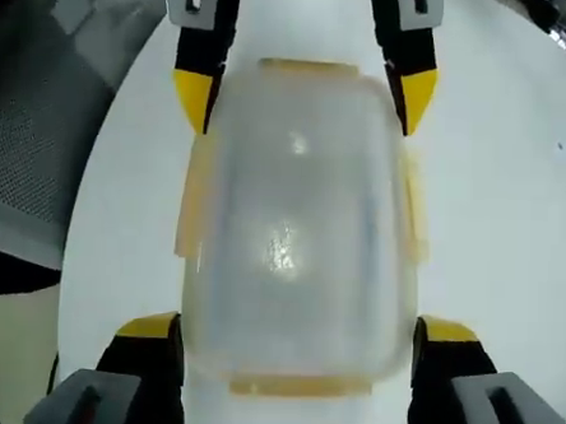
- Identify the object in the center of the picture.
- It is a translucent rectangular container with tan tabs on its sides.
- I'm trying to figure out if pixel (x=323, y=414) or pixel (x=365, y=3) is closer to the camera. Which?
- pixel (x=323, y=414)
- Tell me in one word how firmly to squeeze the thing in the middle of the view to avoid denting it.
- Gently
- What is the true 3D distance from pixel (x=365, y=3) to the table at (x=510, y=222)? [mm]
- 341 millimetres
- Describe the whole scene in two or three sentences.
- A translucent rectangular container with tan tabs on its sides is in the middle of the view, over a white surface. Black and grey gripper fingers with yellow tips surround it at the top and bottom. A dark grey mesh-like object is at the left edge.
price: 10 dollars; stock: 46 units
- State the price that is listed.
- The listed price is 10 dollars.
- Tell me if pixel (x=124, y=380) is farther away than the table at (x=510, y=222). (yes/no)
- no
